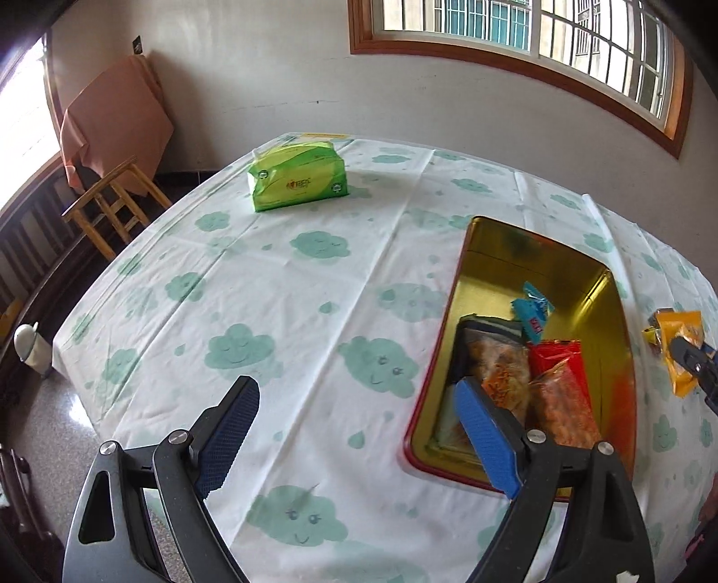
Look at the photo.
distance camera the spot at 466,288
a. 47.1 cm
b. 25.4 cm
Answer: b
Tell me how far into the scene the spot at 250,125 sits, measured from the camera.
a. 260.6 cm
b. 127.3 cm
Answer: b
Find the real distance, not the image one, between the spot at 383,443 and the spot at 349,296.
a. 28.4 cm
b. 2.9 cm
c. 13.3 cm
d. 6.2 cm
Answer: c
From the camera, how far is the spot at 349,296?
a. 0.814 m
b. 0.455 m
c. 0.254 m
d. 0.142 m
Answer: c
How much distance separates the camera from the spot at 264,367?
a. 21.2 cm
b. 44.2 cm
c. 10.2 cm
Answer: a
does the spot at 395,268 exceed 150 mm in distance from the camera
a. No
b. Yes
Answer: b
